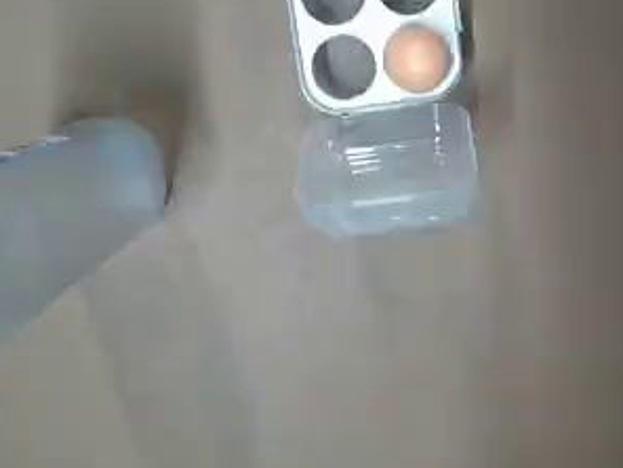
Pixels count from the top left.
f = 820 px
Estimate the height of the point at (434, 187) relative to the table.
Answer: It's 126 mm up.
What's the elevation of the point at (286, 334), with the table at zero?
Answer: It's 0 mm up.
